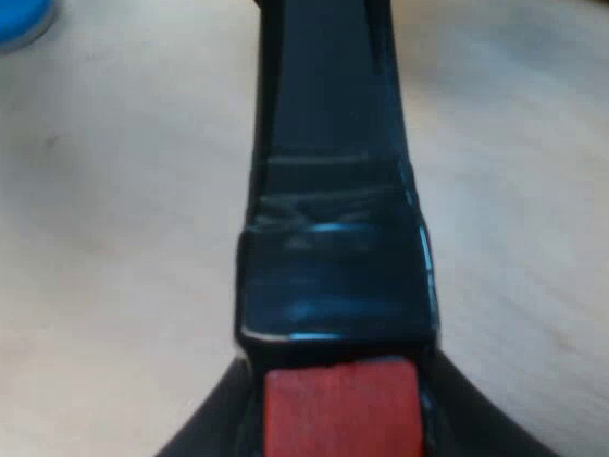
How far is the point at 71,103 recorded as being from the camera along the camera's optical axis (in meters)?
0.260

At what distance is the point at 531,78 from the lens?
0.257 meters

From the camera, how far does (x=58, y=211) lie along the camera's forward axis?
0.240 metres

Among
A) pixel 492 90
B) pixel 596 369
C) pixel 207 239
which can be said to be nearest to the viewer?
pixel 596 369

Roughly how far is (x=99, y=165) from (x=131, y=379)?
0.266 ft

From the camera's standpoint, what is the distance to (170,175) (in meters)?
0.245

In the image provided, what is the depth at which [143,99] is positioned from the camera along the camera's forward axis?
0.851 ft

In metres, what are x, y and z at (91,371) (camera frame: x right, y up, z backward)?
(-0.068, -0.046, -0.216)

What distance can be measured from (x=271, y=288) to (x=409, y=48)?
201 millimetres

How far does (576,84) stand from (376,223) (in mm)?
199

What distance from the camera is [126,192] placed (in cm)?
24.3

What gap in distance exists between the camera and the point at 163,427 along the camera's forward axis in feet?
0.680

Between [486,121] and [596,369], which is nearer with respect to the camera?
[596,369]

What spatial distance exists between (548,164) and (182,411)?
0.154 m

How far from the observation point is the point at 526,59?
261mm

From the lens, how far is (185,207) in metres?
0.239

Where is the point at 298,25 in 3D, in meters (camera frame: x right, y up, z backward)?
(-0.001, 0.032, -0.105)

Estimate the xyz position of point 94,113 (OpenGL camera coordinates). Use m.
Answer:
(-0.080, 0.044, -0.258)

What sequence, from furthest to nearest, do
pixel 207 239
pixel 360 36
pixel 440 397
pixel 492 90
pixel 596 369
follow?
pixel 492 90 → pixel 207 239 → pixel 596 369 → pixel 360 36 → pixel 440 397

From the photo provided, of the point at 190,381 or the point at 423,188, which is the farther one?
the point at 423,188

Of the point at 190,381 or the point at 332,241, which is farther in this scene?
the point at 190,381

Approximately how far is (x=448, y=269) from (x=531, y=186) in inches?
1.78

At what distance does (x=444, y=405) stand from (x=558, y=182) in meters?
0.178
